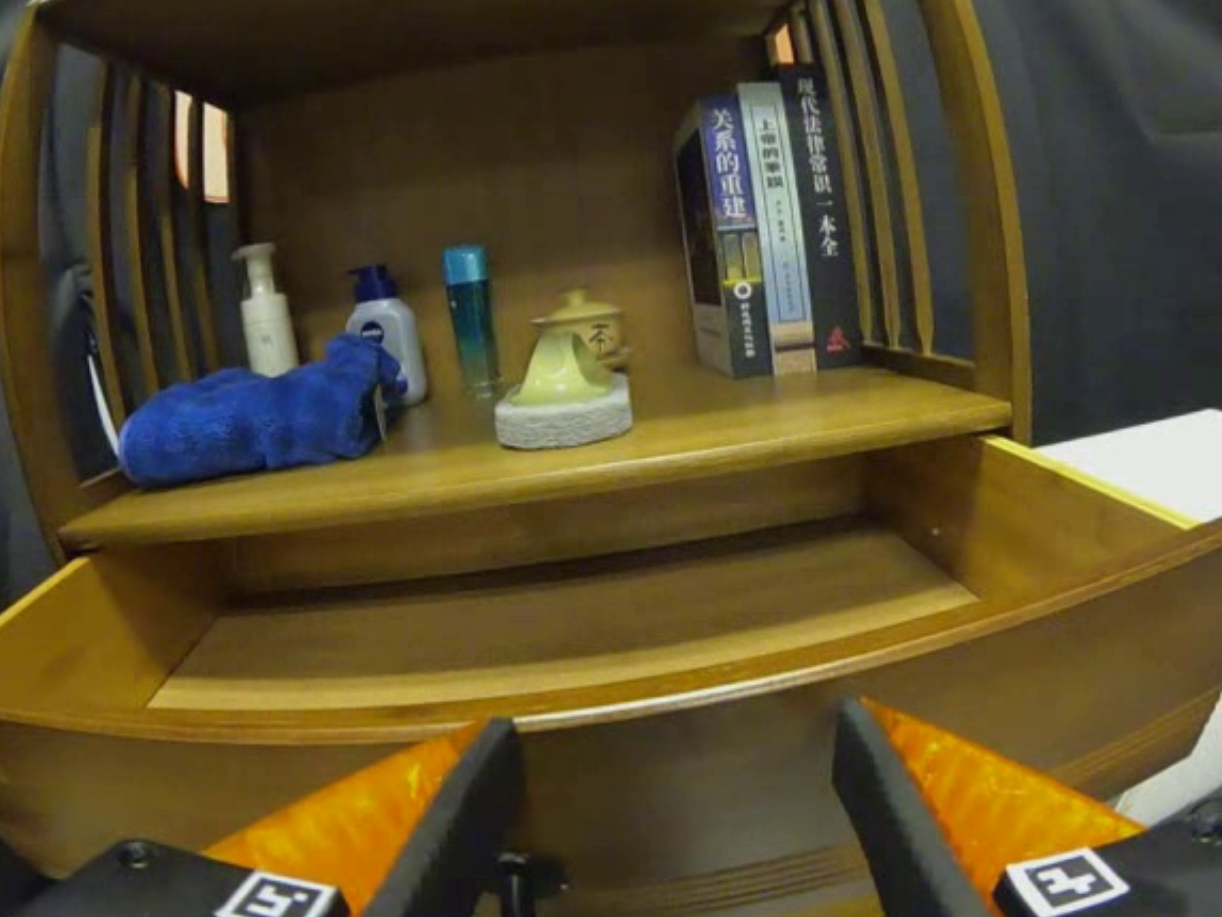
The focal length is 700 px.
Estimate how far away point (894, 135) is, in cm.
39.3
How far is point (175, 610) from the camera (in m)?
0.366
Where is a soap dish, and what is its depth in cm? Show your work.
Pixel: (536, 425)
Endpoints: (495, 429), (629, 404)
Size in the image = √((629 - 495)² + (429 - 404)²) = 136 px
Real size ≈ 7.2 cm
Depth = focal length × real size / size in the image = 700 × 7.2 / 136 = 37.1 cm
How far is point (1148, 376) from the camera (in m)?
1.007
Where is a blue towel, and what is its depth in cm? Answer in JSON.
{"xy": [244, 421], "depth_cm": 35.4}
